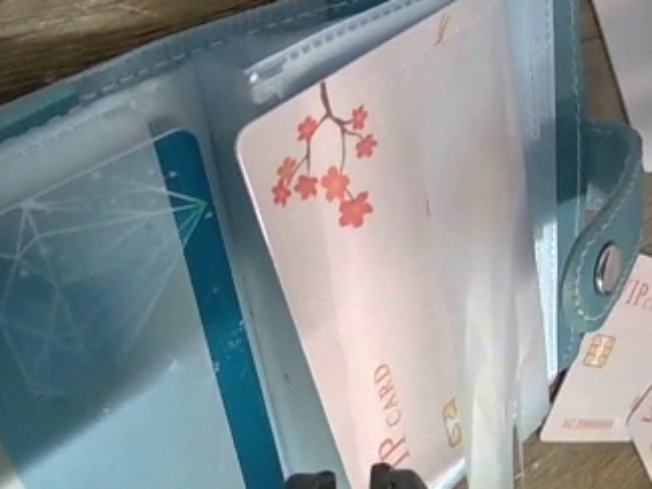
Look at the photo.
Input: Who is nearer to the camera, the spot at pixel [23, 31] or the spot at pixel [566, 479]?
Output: spot at pixel [23, 31]
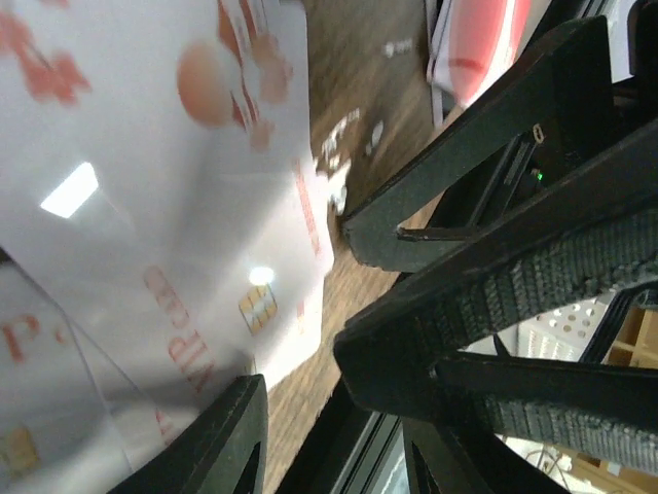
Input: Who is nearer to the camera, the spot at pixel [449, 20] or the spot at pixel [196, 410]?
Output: spot at pixel [196, 410]
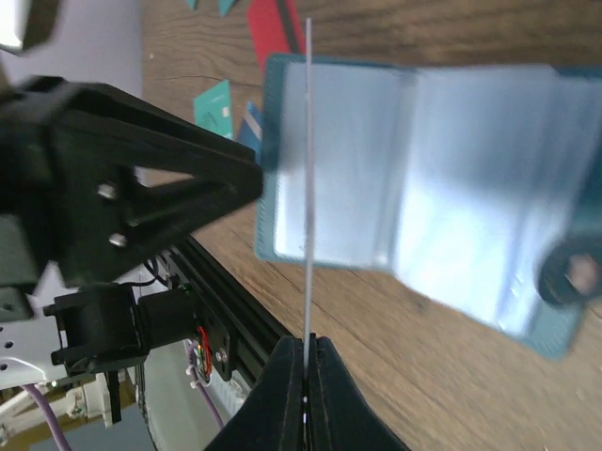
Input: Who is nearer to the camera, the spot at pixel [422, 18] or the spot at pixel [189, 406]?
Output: spot at pixel [422, 18]
